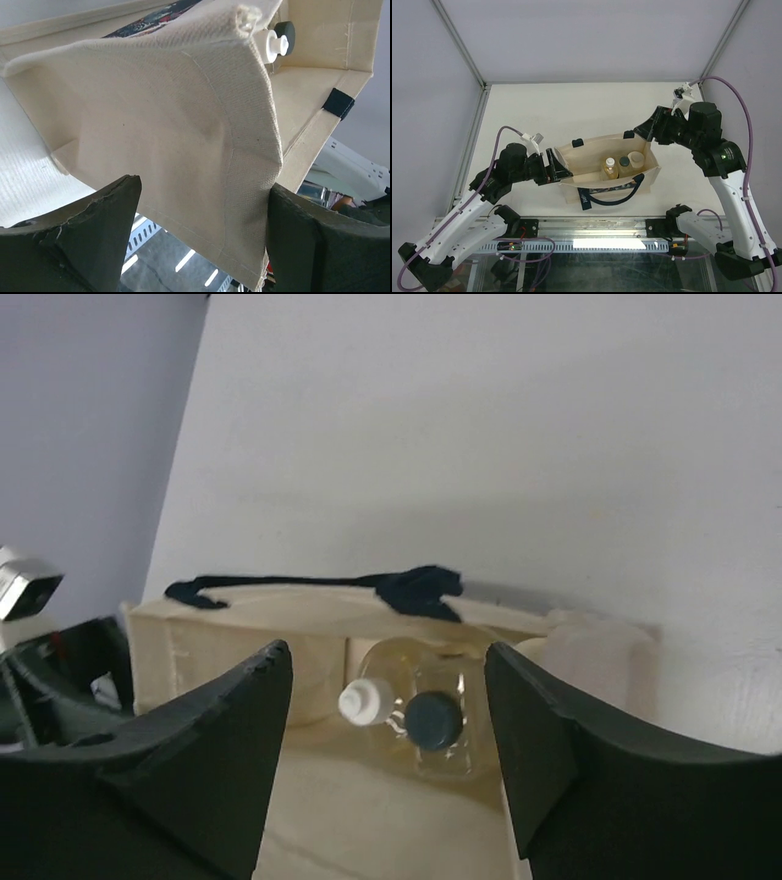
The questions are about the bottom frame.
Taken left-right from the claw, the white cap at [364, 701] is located 0.017 meters left.
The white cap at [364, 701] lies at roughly 0.305 meters from the camera.
